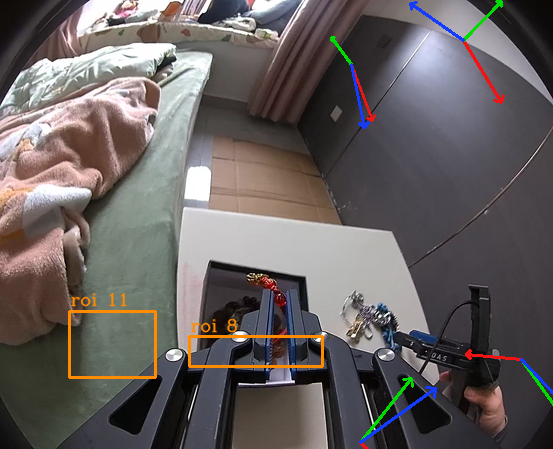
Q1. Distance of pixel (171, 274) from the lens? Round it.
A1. about 23 cm

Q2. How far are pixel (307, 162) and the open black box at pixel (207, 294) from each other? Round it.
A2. about 131 cm

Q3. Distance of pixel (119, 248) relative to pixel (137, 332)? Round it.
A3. about 10 cm

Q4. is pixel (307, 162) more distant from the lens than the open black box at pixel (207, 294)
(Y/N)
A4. Y

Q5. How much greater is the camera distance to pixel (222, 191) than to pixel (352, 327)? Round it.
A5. about 65 cm

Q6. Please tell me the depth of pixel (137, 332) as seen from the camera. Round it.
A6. about 17 cm

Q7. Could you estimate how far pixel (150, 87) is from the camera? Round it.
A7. about 34 cm

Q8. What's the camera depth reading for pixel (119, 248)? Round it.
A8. about 21 cm

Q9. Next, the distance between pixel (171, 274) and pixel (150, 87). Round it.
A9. about 46 cm

